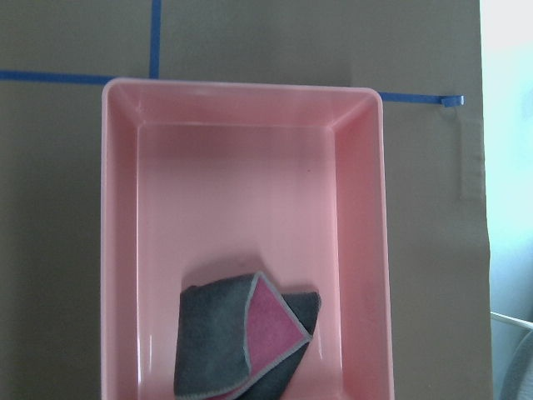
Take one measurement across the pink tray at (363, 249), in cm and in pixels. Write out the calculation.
Actual size ~ 24.2 cm
Edge pixels: (102, 239), (386, 239)
Size in the image = 386 - 102 = 284 px
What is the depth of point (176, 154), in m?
0.420
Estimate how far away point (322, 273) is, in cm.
43.7
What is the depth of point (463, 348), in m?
0.456
